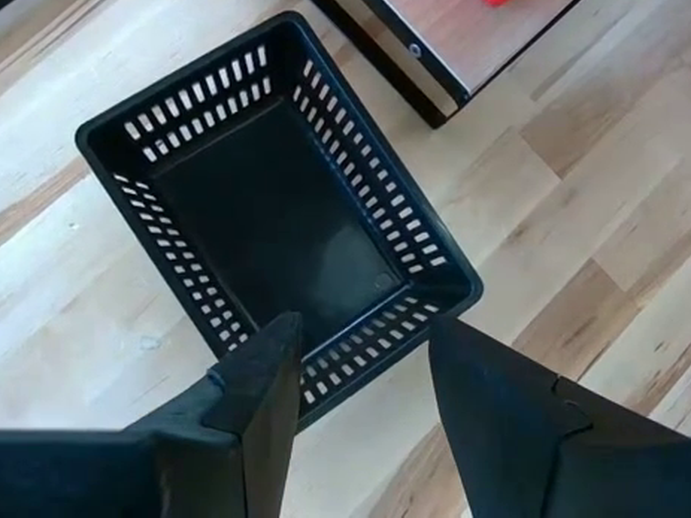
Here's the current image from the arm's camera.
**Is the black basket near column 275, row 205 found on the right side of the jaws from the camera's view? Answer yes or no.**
no

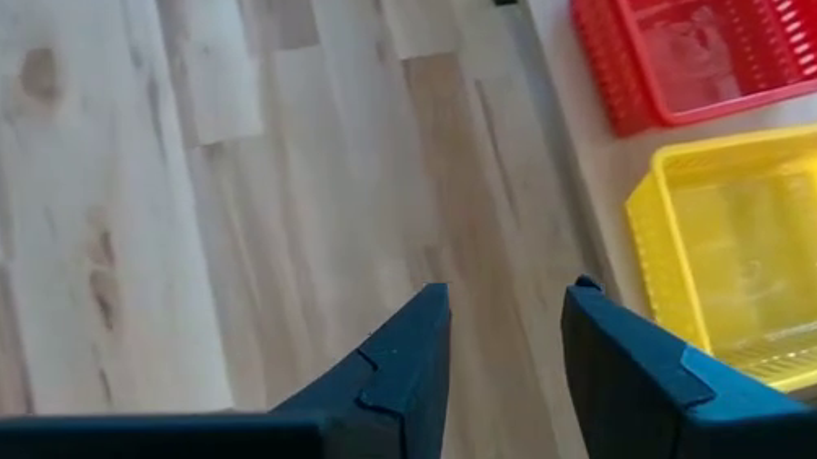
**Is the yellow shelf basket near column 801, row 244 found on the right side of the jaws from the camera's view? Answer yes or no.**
yes

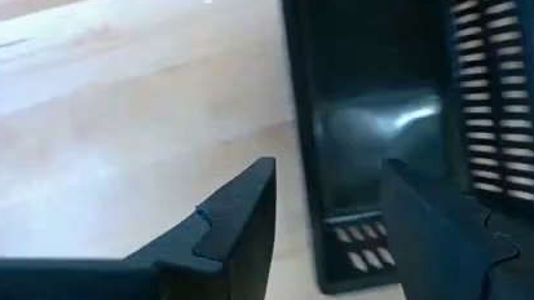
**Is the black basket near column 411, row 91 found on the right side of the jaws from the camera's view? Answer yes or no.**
yes

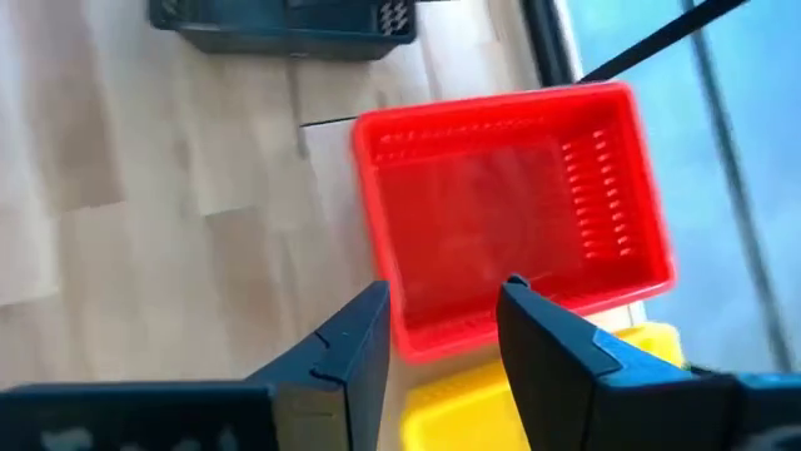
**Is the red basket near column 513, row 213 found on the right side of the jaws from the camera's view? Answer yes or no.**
yes

